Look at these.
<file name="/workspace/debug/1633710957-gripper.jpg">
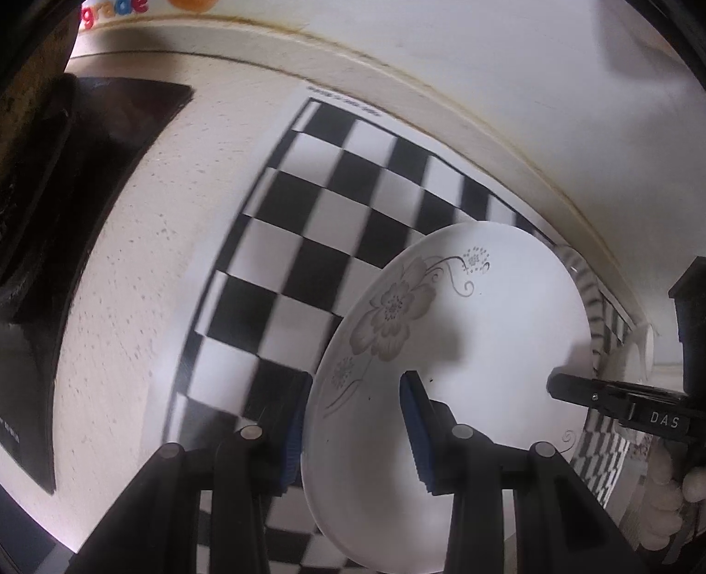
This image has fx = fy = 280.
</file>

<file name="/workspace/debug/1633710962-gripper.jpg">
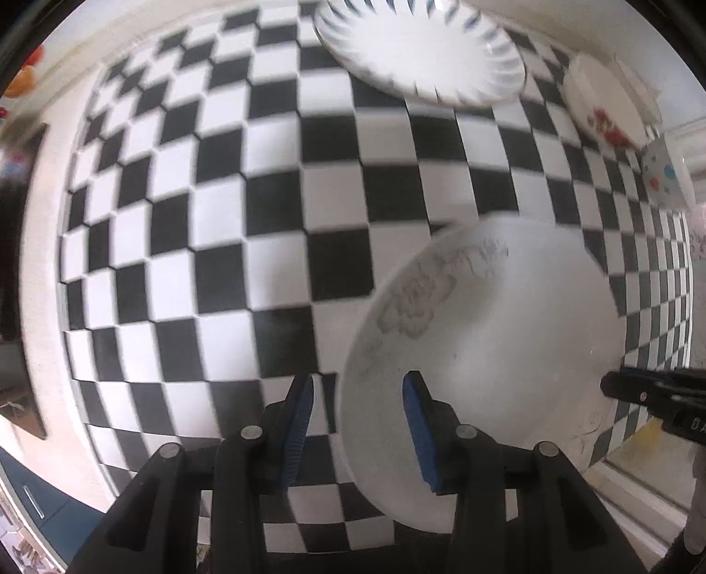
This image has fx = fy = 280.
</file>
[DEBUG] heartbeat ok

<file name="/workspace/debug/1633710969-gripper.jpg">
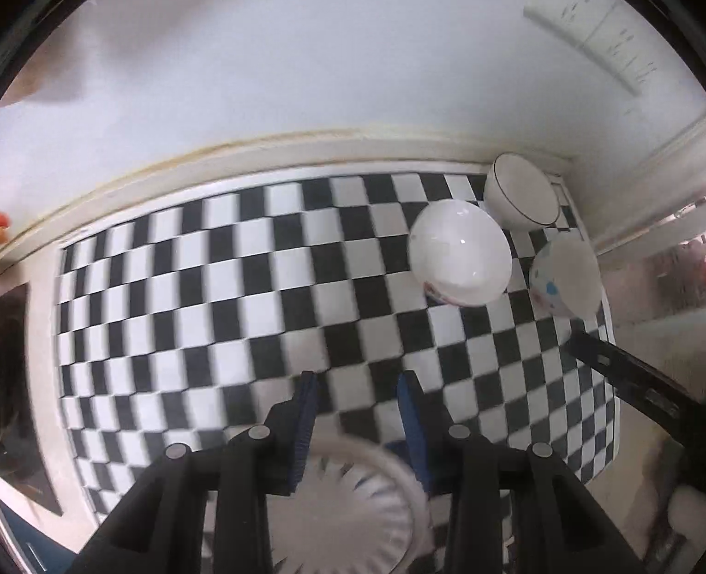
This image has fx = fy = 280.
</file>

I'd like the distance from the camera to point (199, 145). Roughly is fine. The depth of point (199, 145) is 25 cm.
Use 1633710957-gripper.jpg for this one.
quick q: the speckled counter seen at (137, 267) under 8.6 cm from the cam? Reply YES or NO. NO
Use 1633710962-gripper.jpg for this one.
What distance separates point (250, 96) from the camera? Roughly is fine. The distance from the camera to point (250, 96) is 16 cm.
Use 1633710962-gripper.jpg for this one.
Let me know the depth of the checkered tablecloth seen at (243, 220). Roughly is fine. The checkered tablecloth seen at (243, 220) is at a depth of 16 cm.
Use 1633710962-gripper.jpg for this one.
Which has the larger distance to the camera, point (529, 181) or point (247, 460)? As for point (529, 181) and point (247, 460), the farther away is point (529, 181).
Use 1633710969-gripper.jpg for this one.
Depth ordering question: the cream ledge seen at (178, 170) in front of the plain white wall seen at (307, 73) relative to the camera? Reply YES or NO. NO
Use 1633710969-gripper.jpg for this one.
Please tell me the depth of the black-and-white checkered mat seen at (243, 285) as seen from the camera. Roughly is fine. The camera is separated from the black-and-white checkered mat seen at (243, 285) by 27 cm.
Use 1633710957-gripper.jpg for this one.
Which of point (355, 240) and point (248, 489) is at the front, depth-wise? Measured from the camera, the closer of point (355, 240) and point (248, 489) is point (248, 489).
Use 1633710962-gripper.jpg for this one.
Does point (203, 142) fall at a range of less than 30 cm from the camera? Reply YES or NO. YES
